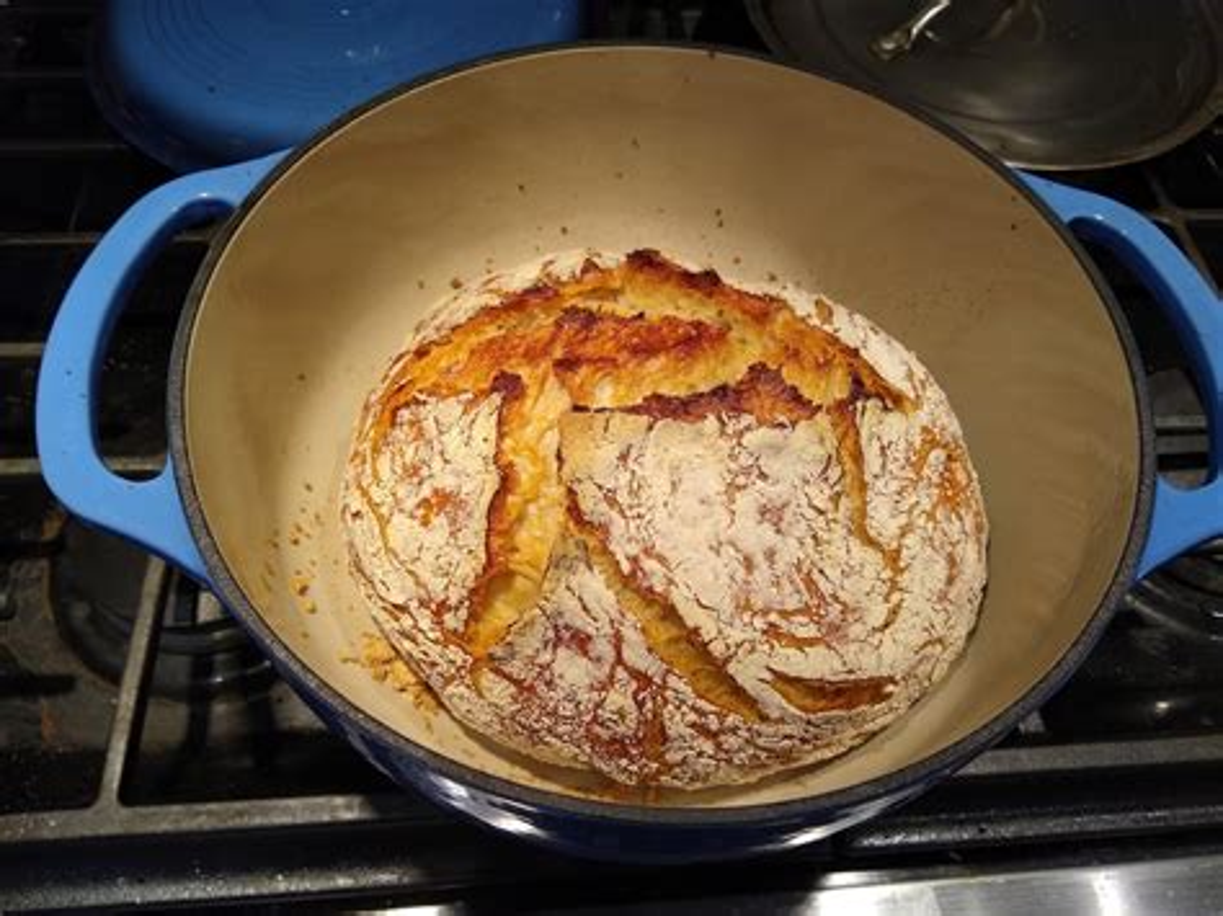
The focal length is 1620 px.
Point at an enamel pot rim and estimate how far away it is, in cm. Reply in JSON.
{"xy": [610, 808], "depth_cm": 41.5}
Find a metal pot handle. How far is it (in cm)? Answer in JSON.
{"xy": [89, 349], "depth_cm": 47.6}
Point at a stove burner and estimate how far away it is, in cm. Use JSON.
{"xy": [181, 633], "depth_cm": 55.0}
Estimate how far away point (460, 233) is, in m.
0.594
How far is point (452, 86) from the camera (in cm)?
54.9
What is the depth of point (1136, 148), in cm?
65.5
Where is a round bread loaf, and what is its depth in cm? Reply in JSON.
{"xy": [664, 519], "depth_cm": 47.4}
